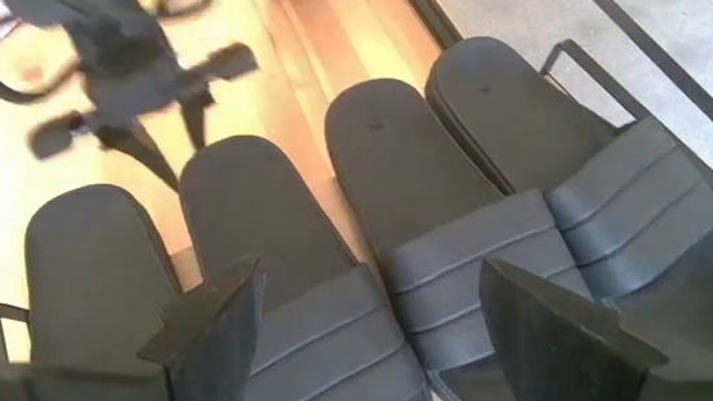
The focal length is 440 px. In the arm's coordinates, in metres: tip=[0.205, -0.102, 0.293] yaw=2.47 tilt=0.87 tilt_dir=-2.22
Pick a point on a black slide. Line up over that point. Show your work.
Black slide: at (635, 205)
Where the gripper would land: (360, 366)
Offset right in the picture ~ 0.145 m
Offset up in the picture ~ 0.077 m
Picture right, in the arm's axes = (cos(yaw), sin(yaw)) = (cos(2.47), sin(2.47)) = (-0.783, 0.622)
Picture up, in the arm's axes = (-sin(yaw), cos(yaw)) = (-0.622, -0.783)
Move = offset right * picture right + offset up * picture up = 0.145 * (-0.783, 0.622) + 0.077 * (-0.622, -0.783) = (-0.161, 0.030) m
New position = tip + move = (0.205, -0.102) + (-0.161, 0.030) = (0.044, -0.072) m
Length of the move = sqrt((-0.161)**2 + 0.030**2) = 0.164 m
Lined up before the move (within 0.02 m)? 0.164 >= 0.02, so no
